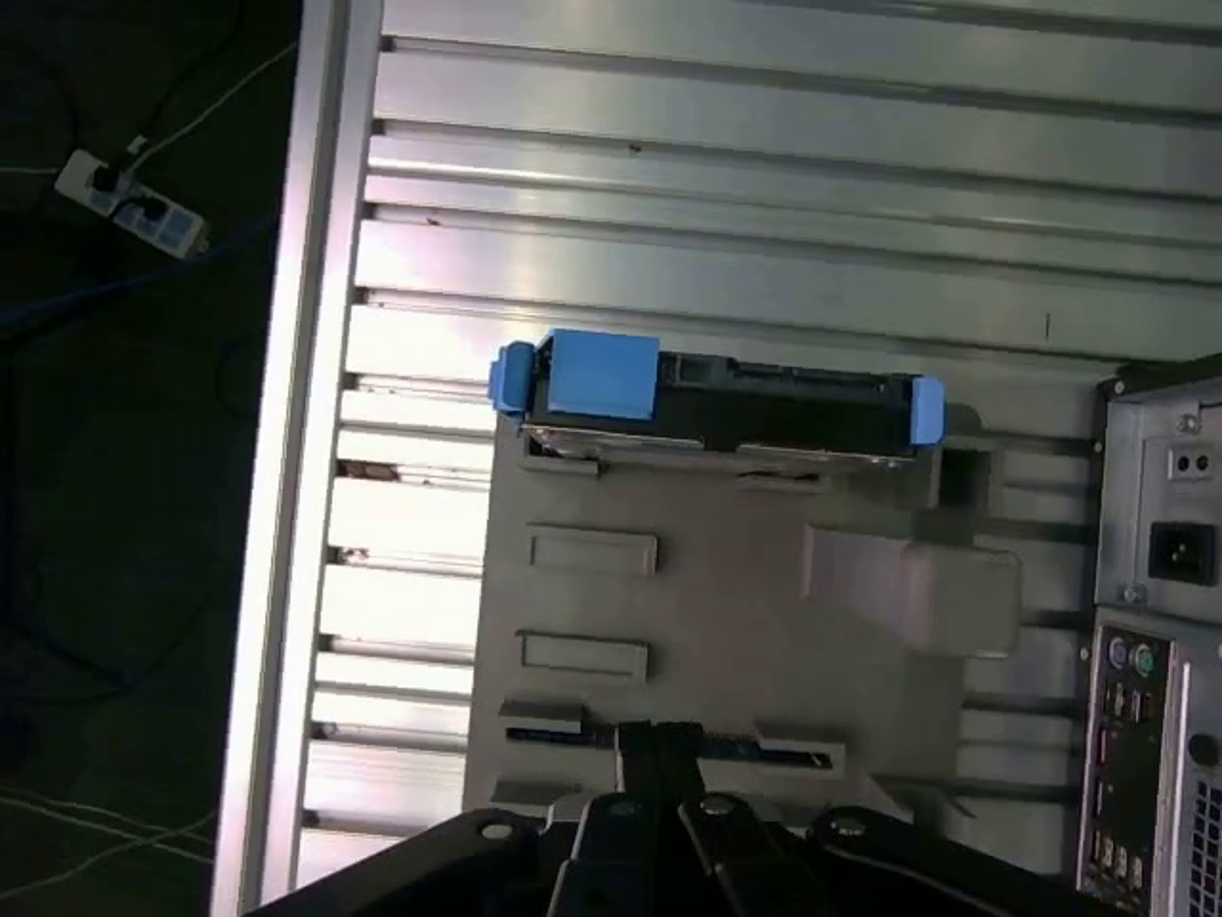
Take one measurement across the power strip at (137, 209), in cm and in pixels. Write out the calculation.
Physical span ~ 24.1 cm
Opposite edges: (65, 168), (204, 247)
Span in pixels = sqrt((204 - 65)**2 + (247 - 168)**2) = 160 px
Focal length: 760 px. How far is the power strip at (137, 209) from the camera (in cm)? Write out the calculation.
Distance from the camera = focal length * physical span / span in pixels = 760 * 24.1 / 160 = 114.5 cm
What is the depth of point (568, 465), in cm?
29.9
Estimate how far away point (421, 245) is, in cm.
34.9
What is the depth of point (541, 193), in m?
0.350
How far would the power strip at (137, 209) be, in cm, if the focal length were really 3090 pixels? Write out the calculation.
Distance from the camera = focal length * physical span / span in pixels = 3090 * 24.1 / 160 = 465.4 cm
